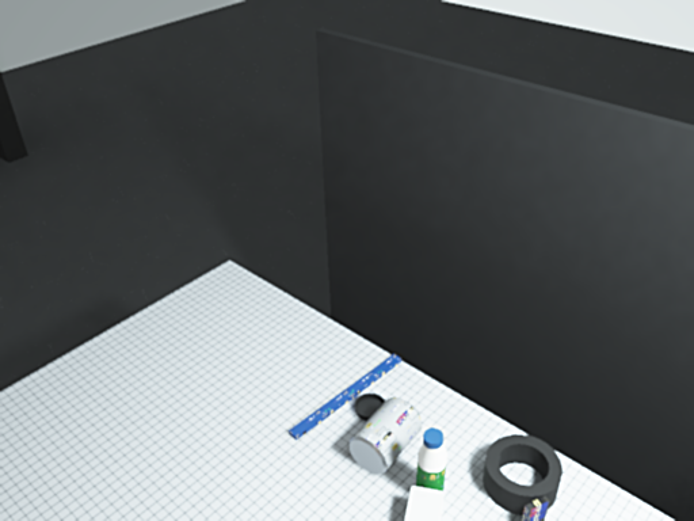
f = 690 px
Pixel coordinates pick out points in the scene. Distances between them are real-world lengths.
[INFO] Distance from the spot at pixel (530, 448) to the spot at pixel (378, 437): 240 mm
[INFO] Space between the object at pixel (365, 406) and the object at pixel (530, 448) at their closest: 193 mm
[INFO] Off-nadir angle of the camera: 54 deg
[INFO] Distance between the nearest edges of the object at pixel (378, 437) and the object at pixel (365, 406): 12 mm
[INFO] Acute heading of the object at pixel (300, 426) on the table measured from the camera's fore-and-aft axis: 47 deg
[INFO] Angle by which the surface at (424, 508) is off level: 0 deg
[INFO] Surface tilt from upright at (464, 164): 0 deg
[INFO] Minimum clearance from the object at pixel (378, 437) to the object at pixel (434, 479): 45 mm
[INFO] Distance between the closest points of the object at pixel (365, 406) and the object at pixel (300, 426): 13 mm
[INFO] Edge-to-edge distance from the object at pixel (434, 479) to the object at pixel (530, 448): 65 mm
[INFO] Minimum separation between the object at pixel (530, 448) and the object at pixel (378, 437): 113 mm
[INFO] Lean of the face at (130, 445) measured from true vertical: 90 deg
